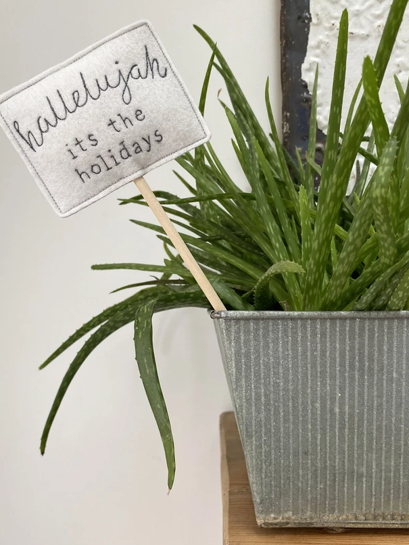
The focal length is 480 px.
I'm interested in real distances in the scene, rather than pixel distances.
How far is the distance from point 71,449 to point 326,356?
481mm

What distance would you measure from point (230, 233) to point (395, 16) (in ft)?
0.61

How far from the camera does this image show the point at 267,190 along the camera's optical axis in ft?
1.35

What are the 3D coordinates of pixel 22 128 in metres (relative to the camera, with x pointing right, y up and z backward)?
(-0.11, 0.08, -0.28)

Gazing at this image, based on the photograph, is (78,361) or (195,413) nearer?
(78,361)

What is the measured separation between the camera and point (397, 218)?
0.28m

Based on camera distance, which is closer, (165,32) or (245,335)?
(245,335)

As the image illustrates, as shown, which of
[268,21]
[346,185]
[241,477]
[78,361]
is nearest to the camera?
[346,185]

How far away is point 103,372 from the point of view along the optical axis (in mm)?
649

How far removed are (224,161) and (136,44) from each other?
339mm

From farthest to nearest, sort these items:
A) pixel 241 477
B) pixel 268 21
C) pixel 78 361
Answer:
pixel 268 21, pixel 241 477, pixel 78 361

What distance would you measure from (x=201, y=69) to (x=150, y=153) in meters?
0.35

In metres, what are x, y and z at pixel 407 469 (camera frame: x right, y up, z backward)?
(0.13, -0.12, -0.30)

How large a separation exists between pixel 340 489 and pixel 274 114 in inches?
17.3

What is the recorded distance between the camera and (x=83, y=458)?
2.15ft

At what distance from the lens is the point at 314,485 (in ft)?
1.00

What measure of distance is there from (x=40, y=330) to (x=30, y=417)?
12 centimetres

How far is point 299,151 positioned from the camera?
1.86 feet

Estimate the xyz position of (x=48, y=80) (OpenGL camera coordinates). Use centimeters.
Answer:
(-9, 11, -28)

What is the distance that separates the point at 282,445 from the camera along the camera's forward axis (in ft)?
1.00

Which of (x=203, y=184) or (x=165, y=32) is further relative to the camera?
(x=165, y=32)

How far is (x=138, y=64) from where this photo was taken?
287mm

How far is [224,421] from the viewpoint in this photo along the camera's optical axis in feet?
1.95
